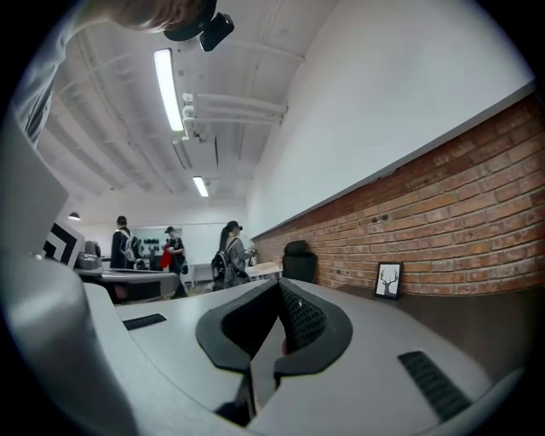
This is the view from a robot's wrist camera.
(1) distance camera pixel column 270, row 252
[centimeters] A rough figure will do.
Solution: 272 cm
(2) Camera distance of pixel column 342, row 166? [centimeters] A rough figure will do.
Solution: 73 cm
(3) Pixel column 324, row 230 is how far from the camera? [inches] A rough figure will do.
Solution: 44 in
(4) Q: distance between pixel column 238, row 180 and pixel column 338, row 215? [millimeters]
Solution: 3285 mm
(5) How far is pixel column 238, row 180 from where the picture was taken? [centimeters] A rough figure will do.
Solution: 359 cm
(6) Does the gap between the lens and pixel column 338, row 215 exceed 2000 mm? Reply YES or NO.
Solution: NO
